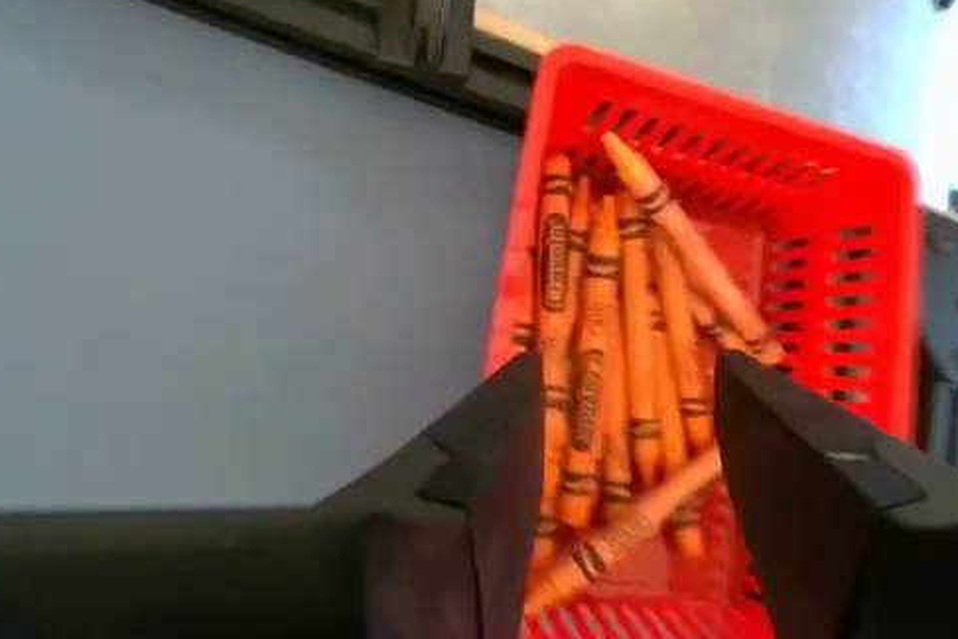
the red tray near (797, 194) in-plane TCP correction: 6.0 cm right; 1.1 cm up
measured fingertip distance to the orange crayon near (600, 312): 6.9 cm
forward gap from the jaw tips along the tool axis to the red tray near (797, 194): 9.9 cm
